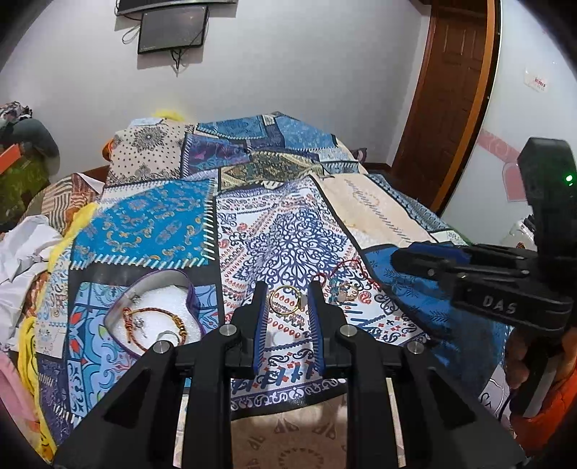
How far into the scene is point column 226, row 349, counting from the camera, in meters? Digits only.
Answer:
0.070
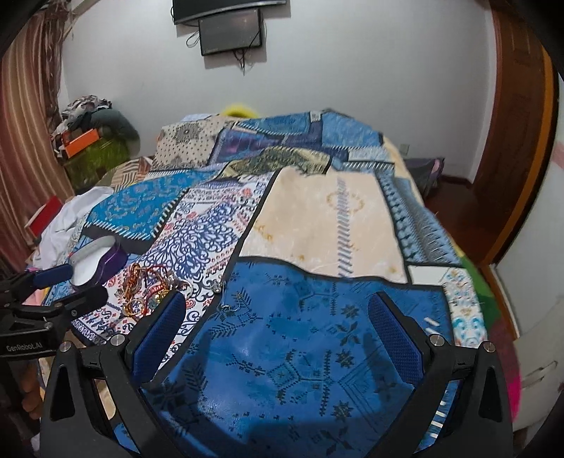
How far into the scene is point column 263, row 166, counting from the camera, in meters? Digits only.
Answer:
0.453
